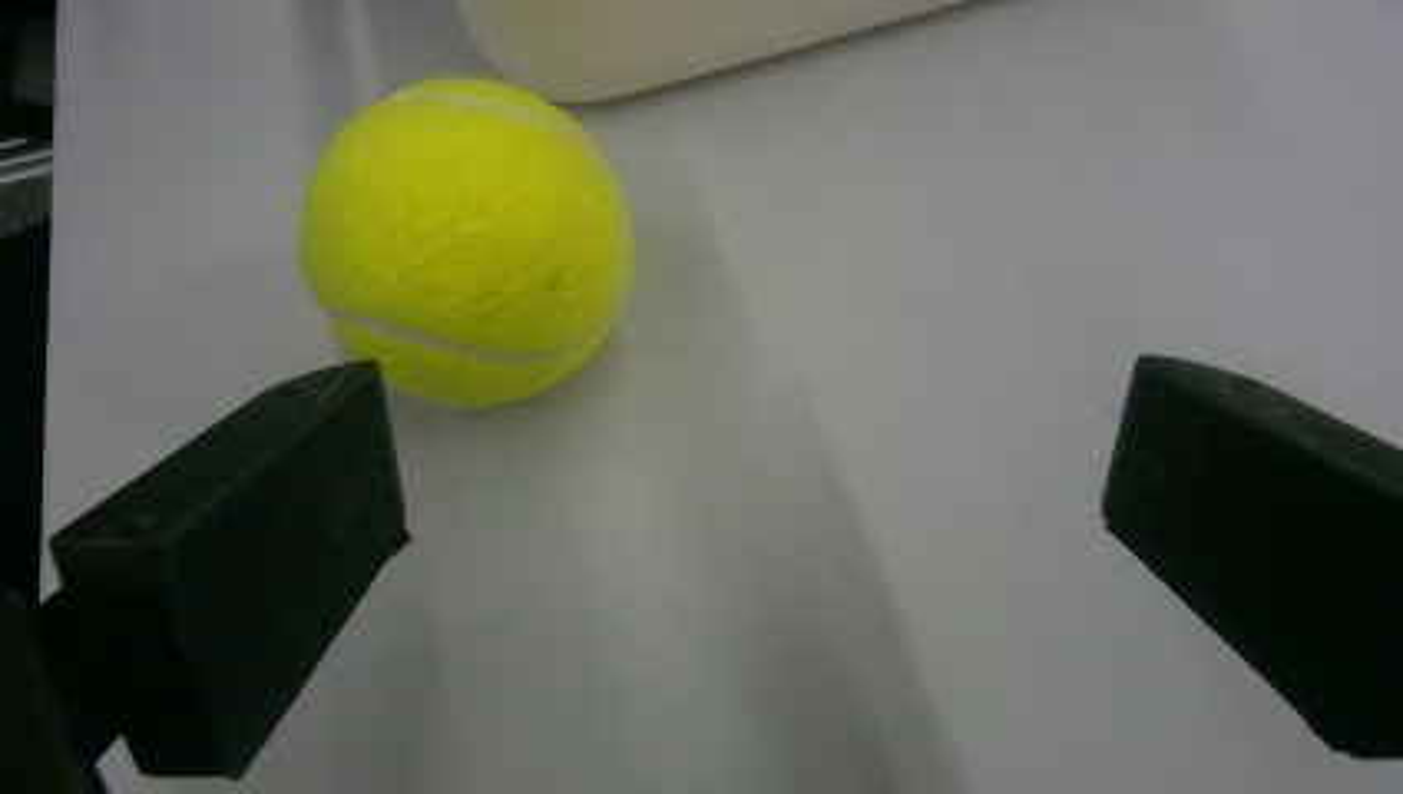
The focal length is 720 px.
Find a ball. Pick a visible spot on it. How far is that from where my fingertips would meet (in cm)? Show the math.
Where the fingertips would meet: at (757, 438), depth ≈ 11.2 cm
Ball: at (471, 239), depth ≈ 12.7 cm
Ahead = object depth − fingertip depth = 12.7 − 11.2 = 1.5 cm
Right of the fingertips ≈ -4.9 cm
Down from the fingertips ≈ -3.4 cm
Straight-line distance = √(ahead² + right² + down²) = √(1.5² + (-4.9)² + (-3.4)²) = 6.1 cm
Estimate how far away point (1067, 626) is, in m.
0.154
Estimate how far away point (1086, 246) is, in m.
0.193
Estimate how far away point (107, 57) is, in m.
0.233
